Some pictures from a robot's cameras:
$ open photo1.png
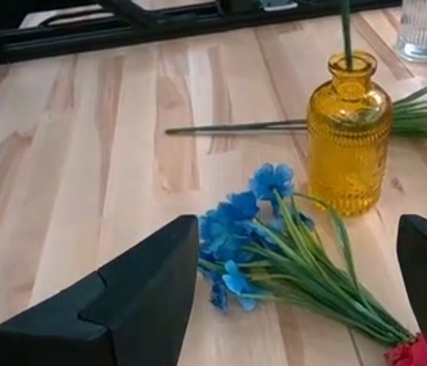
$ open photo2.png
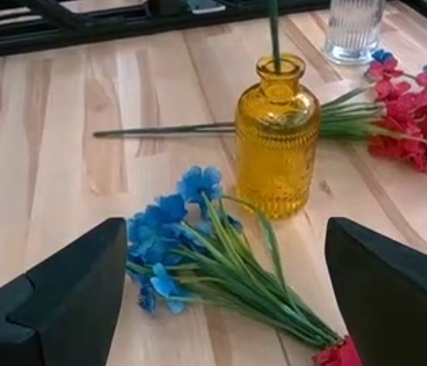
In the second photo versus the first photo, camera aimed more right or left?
right
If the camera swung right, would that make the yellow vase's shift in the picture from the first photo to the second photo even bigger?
yes
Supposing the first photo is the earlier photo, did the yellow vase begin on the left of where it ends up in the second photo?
no
